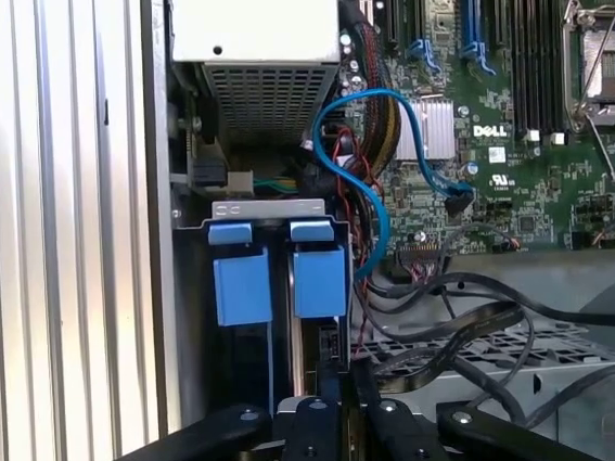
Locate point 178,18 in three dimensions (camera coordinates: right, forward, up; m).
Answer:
(-0.047, 0.157, 0.076)

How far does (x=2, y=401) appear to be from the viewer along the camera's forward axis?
29.1 cm

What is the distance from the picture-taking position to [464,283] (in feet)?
1.08

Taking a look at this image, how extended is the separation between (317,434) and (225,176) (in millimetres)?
119

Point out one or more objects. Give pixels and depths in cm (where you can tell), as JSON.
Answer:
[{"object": "disk", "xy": [319, 283], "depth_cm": 16.8}, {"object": "blue cable", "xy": [379, 197]}]

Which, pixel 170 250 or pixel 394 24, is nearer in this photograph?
pixel 170 250

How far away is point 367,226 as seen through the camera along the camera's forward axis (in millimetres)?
239

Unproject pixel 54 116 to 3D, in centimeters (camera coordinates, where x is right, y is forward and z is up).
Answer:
(-17.7, 30.2, 8.0)

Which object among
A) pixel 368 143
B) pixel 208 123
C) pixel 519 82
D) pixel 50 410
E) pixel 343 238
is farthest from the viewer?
pixel 519 82

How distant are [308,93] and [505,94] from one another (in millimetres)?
199

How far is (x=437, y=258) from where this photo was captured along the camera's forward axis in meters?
0.31

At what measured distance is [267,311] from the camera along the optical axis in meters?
0.17

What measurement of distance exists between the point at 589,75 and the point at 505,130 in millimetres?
68

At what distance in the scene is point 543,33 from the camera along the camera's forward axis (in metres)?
0.33

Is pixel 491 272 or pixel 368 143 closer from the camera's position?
pixel 368 143

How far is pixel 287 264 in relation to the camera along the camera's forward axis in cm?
17.6

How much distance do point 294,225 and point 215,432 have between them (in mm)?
88

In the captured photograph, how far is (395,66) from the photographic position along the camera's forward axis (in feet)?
1.03
